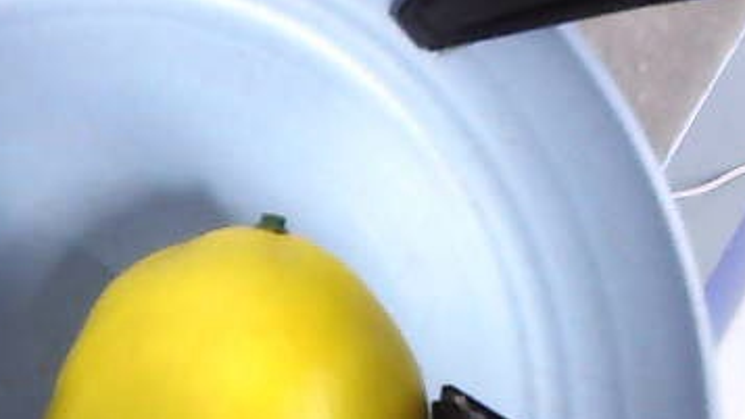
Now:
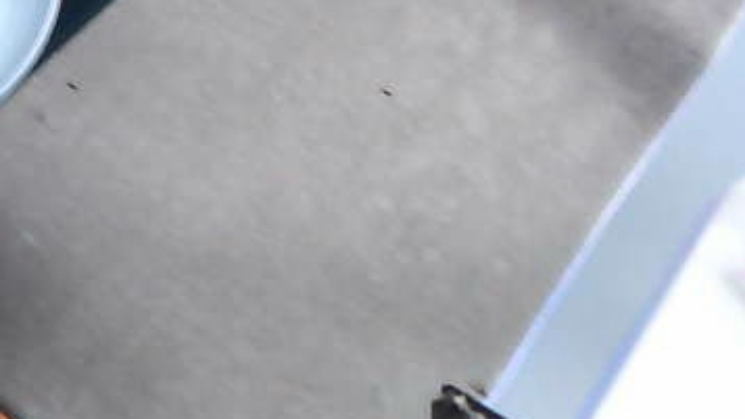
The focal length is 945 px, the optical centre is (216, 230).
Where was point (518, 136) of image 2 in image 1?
out of view
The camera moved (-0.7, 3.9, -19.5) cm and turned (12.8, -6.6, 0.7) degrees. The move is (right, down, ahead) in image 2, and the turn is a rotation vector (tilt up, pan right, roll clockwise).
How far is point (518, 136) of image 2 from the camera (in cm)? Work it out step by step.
Same point in image 1: out of view, so can't triangulate
Depth by eye ≈ 50.4 cm
